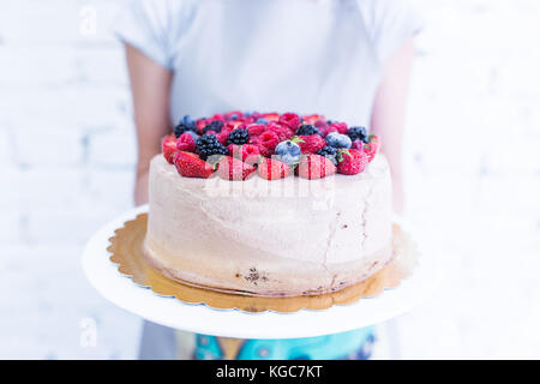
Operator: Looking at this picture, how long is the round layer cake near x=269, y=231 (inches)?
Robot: 8.2 inches
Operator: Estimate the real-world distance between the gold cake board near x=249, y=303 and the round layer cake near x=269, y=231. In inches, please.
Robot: 2.5 inches
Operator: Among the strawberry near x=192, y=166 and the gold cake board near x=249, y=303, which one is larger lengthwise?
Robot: The gold cake board
